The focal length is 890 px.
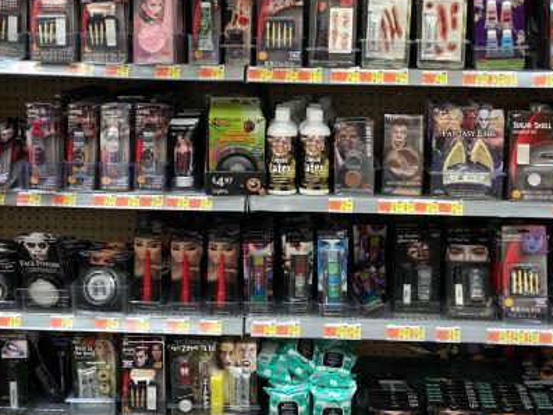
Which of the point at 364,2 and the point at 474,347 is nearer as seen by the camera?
the point at 364,2

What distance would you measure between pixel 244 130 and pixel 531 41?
0.95 metres

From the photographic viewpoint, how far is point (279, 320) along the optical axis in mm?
2807

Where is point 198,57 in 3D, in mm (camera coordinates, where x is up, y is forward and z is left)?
(466, 2751, 243)

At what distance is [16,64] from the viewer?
2.74 m

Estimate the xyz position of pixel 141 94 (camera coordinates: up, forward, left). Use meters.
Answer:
(0.39, 3.01, 0.46)

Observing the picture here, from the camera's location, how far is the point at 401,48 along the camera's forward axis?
8.83ft

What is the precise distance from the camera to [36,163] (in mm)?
2829

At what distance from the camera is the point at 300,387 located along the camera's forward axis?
9.24 ft

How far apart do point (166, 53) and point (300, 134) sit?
484 mm

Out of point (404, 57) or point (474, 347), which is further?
point (474, 347)

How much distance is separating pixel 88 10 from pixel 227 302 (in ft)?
3.35

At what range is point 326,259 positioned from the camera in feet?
9.40

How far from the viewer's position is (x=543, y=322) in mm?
2821

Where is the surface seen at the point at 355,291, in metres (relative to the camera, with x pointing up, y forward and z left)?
(-0.27, 2.95, -0.26)

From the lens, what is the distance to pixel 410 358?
3424mm

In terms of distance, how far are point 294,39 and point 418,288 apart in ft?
2.93

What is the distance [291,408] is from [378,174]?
2.59ft

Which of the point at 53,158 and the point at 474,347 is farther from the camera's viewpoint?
the point at 474,347

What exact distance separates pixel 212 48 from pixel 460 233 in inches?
39.5

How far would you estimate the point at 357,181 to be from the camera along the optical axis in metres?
2.80
